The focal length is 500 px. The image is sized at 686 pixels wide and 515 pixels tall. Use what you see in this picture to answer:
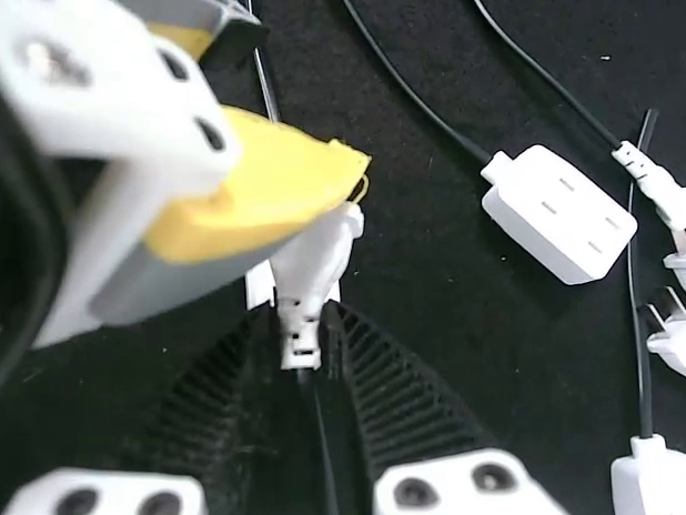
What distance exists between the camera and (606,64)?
213mm

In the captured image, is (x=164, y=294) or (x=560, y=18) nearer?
(x=164, y=294)

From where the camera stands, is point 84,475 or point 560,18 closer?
point 84,475

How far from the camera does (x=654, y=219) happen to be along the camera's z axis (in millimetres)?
210

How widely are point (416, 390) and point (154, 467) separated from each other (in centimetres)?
4.8

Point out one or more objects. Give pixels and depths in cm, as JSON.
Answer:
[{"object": "slotted white block", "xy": [310, 264], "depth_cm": 12.3}]

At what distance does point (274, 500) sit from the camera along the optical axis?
16.9 cm

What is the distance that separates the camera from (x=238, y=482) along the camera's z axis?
8.6 centimetres

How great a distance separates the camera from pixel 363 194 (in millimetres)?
189

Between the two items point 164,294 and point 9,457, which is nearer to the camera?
point 164,294

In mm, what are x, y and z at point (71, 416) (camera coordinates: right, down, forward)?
(-89, 52, 165)

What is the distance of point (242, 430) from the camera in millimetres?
91

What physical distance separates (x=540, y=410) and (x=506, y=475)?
13.0 cm

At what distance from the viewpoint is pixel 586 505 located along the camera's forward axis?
0.195 m

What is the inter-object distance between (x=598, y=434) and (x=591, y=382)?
0.020 m

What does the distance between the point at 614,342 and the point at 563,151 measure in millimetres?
79

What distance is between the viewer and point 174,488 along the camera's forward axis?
0.235ft

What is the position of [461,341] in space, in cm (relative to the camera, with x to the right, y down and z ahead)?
(4.5, 3.2, 19.1)
